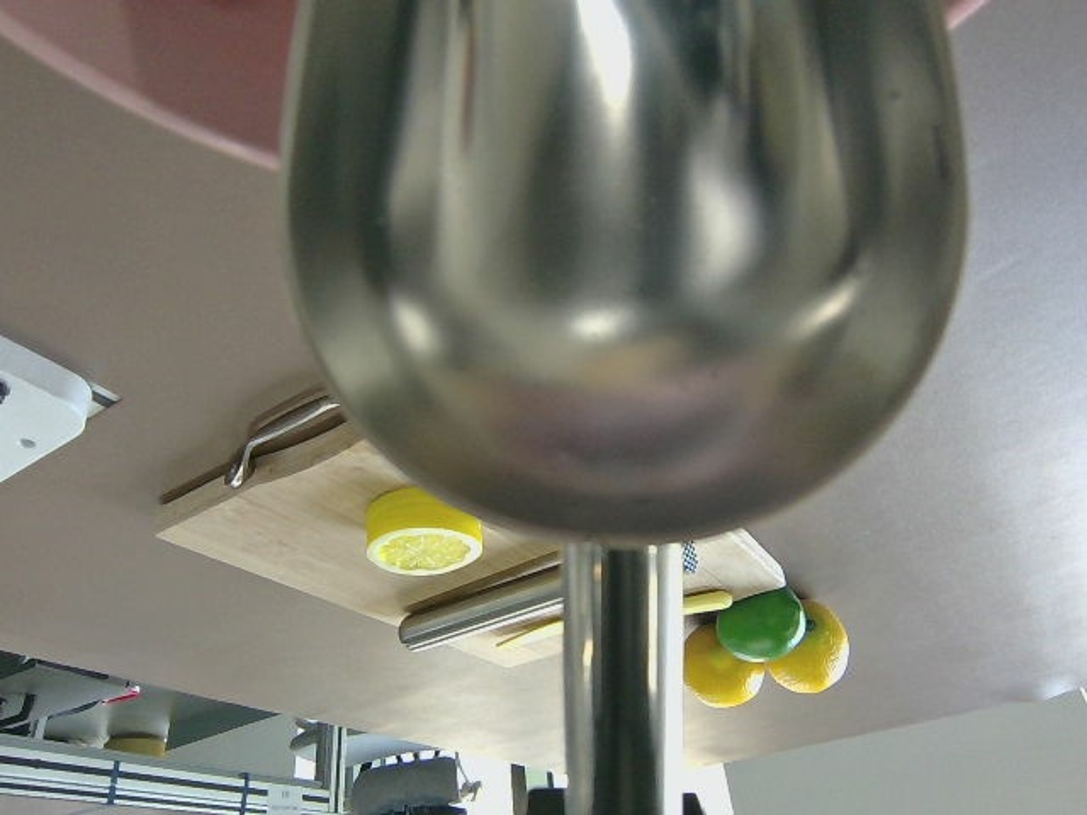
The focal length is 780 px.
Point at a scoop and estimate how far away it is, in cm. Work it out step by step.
Pixel: (629, 250)
Edge pixels: (311, 341), (936, 341)
Size in pixels = 936 − 311 = 625 px
True size ≈ 10.2 cm
Depth = focal length × true size / size in pixels = 780 × 10.2 / 625 = 12.7 cm
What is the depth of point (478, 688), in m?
0.74
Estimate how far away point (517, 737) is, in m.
0.90
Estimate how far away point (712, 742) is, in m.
1.03
